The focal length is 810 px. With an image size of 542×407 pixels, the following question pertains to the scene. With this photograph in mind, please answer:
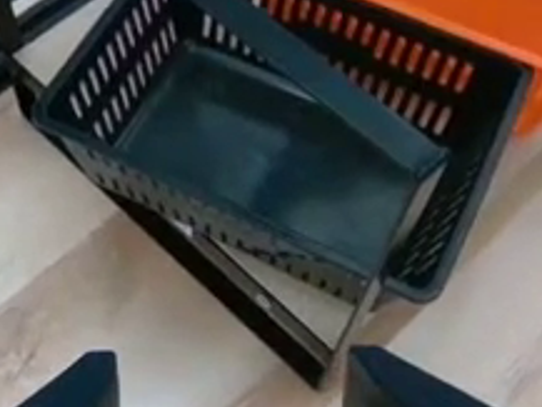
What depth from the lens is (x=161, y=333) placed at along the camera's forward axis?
13.93 inches

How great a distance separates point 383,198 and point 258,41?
17.3cm

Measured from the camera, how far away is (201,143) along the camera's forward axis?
36.0 cm

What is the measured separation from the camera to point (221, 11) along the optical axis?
0.683 ft

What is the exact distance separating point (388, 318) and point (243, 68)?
0.430 ft

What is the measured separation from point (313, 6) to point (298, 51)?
0.15m

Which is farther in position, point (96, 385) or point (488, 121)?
point (488, 121)

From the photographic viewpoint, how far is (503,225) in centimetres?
40.3

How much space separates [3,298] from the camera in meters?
0.35

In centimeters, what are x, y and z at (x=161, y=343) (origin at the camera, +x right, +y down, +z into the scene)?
(-4.9, 6.2, 35.2)

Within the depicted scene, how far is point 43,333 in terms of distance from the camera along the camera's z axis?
0.35 m

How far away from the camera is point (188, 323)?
35.8cm

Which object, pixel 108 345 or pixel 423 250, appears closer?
pixel 423 250

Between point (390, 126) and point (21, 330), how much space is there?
0.22 metres

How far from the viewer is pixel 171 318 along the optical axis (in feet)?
1.17

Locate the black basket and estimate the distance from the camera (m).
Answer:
(261, 151), 0.362 m

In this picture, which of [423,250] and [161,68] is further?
[161,68]

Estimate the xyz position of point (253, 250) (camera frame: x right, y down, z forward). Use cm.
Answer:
(-0.8, 1.8, 30.8)
